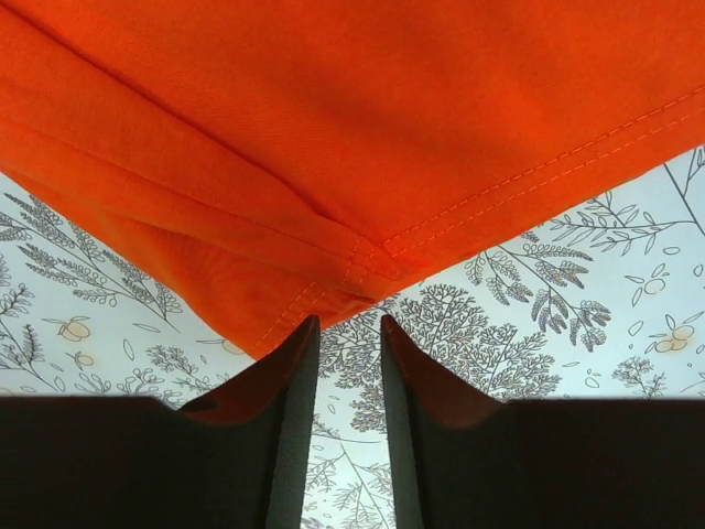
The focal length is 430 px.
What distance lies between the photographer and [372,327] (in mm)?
184

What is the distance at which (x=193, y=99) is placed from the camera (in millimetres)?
121

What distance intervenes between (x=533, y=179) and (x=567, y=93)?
0.027 meters

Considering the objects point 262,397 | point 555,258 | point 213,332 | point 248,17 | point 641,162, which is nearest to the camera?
point 262,397

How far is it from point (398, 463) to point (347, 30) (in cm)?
10.4

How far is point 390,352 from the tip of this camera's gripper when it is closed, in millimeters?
42

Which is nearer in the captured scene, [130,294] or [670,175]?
[670,175]

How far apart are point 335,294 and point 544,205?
7.8cm

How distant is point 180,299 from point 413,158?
10.7cm

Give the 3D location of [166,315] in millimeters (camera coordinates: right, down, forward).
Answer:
(-77, 19, 178)

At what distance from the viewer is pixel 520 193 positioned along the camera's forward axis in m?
0.141

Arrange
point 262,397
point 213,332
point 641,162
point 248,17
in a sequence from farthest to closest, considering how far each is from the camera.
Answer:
point 213,332 > point 641,162 > point 248,17 > point 262,397

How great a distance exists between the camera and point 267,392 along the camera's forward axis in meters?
0.081

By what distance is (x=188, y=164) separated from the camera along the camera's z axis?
0.126m

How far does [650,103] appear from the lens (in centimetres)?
12.3

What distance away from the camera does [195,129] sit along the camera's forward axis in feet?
0.408

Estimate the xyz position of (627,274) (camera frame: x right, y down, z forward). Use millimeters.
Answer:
(107, 2, 167)

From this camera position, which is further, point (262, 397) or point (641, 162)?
point (641, 162)

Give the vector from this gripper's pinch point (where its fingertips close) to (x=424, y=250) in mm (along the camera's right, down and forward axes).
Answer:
(27, -26, 3)

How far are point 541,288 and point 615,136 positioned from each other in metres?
0.064

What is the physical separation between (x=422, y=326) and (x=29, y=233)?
152 millimetres

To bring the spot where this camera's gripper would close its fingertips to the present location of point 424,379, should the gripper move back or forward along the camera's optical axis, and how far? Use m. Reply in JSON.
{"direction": "back", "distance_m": 0.060}

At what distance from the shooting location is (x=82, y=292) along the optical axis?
169 mm

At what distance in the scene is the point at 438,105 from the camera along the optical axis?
0.402 ft

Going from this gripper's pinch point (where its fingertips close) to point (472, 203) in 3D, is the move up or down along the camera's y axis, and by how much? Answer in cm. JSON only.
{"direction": "up", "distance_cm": 4.1}

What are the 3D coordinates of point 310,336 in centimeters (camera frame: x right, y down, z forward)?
(-1.2, 1.9, 12.0)

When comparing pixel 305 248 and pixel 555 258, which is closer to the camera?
pixel 305 248
